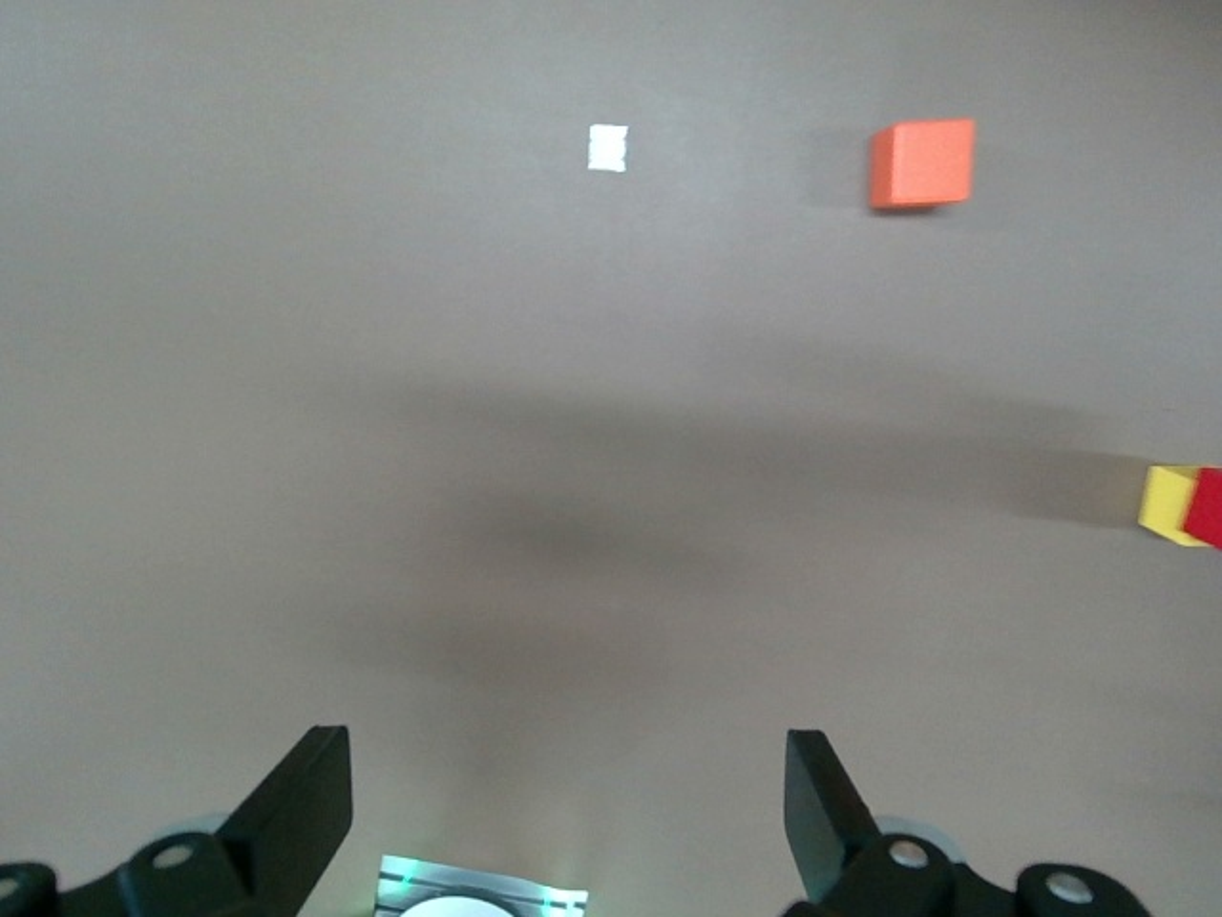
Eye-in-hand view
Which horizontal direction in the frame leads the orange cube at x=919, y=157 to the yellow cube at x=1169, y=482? right
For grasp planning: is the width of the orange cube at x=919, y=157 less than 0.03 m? Nope
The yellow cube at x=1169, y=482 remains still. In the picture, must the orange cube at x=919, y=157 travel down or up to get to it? down
